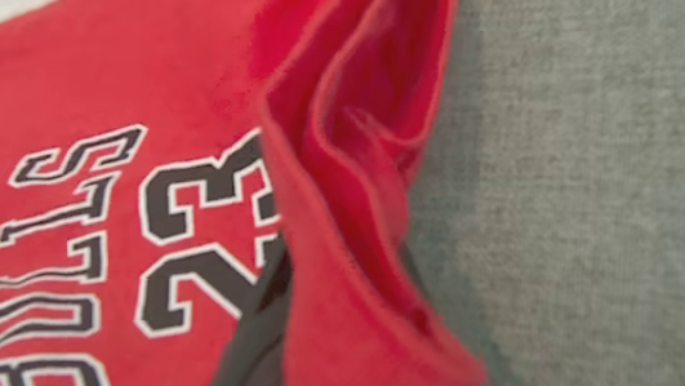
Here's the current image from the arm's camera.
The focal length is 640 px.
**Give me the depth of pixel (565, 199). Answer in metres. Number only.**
0.093

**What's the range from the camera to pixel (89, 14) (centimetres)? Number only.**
13.3

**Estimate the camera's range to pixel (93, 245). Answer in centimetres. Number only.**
10.9

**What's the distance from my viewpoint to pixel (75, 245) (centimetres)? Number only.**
11.0

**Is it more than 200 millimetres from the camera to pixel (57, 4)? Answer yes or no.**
No.

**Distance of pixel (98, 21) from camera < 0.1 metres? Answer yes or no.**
No.

